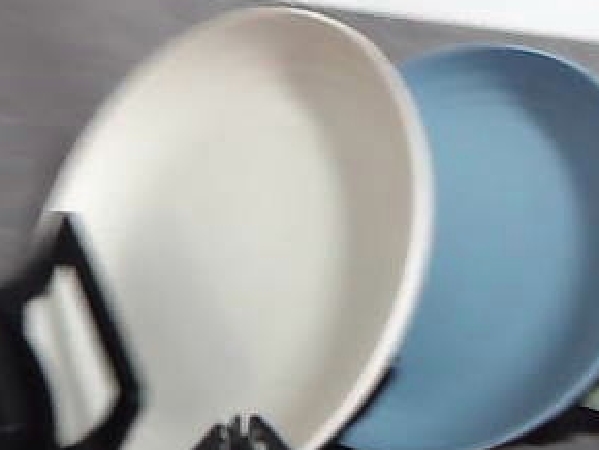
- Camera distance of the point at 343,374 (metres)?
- Around 0.326 metres
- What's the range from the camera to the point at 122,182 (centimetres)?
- Around 44.5 centimetres
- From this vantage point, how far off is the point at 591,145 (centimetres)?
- Around 42.7 centimetres
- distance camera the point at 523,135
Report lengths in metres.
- Around 0.457 metres
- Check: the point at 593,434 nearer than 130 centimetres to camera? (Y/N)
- Y
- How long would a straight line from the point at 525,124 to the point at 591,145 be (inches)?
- Around 1.6 inches
